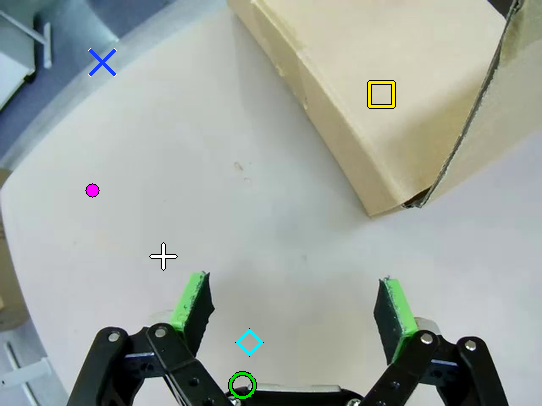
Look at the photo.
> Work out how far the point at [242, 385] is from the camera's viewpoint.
23.2 centimetres
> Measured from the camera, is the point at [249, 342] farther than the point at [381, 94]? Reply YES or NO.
YES
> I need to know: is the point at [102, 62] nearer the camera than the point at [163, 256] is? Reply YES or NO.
NO
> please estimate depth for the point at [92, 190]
27.6 centimetres
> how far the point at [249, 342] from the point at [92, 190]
21.2 centimetres
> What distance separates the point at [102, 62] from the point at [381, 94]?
160.5 centimetres
